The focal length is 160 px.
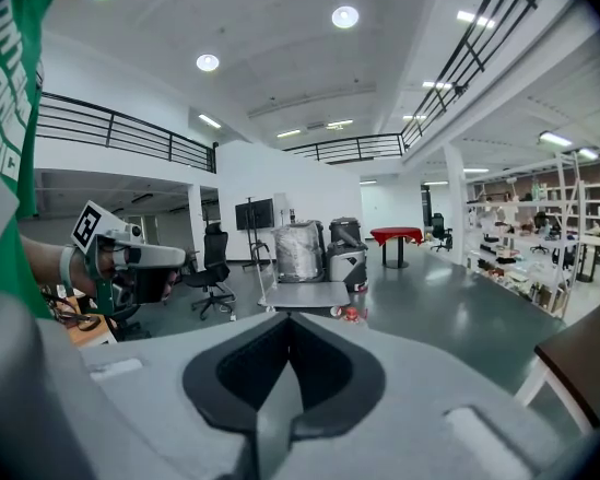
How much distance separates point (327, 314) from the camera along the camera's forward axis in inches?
73.33

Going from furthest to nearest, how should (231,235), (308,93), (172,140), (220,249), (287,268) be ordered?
(308,93) > (231,235) > (172,140) > (287,268) > (220,249)

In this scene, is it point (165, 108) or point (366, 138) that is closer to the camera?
point (165, 108)

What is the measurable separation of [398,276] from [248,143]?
188.00 inches

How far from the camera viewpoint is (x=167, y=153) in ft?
9.74

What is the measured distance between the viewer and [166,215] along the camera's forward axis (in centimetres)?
718.7

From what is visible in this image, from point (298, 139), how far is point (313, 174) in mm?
5332

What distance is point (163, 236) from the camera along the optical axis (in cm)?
725.3

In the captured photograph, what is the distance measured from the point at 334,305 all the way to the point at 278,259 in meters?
1.20

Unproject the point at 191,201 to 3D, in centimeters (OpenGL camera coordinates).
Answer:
(-277.9, 96.9, -372.4)

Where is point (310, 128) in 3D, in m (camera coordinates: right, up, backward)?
(0.593, 5.416, -7.146)

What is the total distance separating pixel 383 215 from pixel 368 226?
68.2 centimetres

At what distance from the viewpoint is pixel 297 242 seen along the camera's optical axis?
2.48 m

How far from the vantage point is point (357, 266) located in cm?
228.9

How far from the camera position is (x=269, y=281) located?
231.5 centimetres

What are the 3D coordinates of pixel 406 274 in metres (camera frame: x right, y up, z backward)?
(1.890, -0.634, -2.702)

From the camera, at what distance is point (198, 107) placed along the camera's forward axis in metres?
3.68

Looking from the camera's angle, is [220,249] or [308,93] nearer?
[220,249]

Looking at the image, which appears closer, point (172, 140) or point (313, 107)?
point (172, 140)

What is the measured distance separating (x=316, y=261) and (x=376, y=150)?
4745 mm

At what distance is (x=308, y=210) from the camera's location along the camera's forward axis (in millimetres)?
3921

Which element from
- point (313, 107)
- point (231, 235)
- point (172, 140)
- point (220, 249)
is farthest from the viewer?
point (313, 107)

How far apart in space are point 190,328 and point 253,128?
314.04 inches
